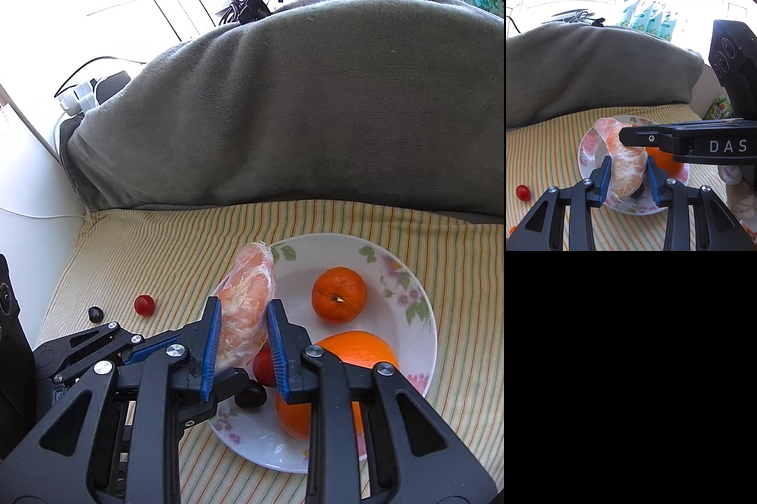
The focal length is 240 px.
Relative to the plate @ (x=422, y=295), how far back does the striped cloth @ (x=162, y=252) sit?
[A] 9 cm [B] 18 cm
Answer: [B] 18 cm
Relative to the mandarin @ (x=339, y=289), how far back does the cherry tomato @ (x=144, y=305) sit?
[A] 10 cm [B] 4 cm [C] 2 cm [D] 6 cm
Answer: [A] 10 cm
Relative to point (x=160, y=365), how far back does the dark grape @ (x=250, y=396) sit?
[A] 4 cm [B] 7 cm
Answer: [B] 7 cm
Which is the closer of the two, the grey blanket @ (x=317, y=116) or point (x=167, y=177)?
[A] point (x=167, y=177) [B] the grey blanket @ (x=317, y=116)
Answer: [B] the grey blanket @ (x=317, y=116)
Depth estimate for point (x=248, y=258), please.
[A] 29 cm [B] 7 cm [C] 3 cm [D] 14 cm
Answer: [D] 14 cm
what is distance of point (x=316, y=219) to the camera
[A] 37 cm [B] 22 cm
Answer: [B] 22 cm
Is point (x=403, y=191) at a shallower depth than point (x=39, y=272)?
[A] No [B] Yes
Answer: [B] Yes
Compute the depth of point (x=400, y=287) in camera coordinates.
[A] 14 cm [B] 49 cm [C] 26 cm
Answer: [A] 14 cm
